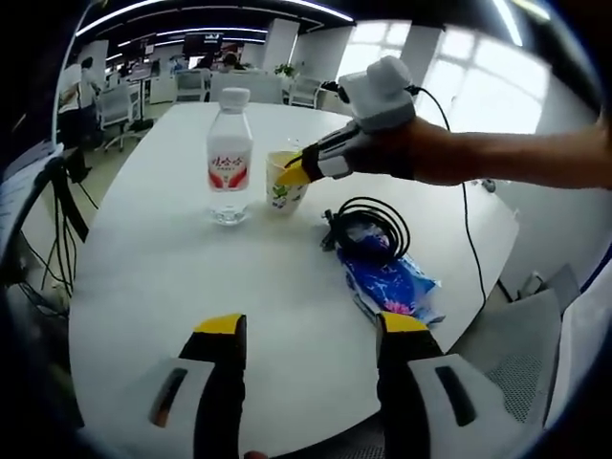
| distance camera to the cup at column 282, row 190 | 26.5 cm |
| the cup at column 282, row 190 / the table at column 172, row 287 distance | 18.4 cm |
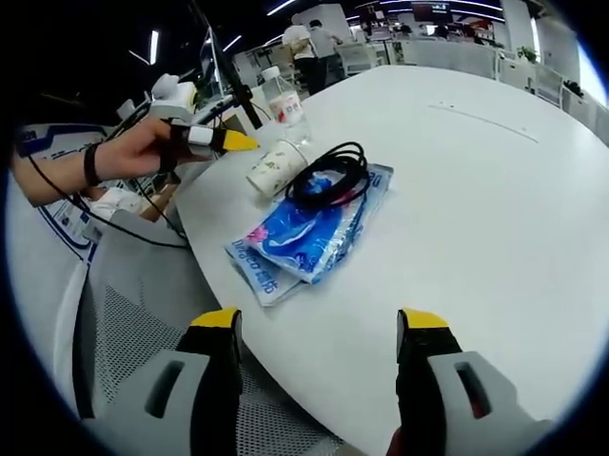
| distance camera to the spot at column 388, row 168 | 22.8 cm |
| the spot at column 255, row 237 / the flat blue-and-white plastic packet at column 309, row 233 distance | 7.0 cm |
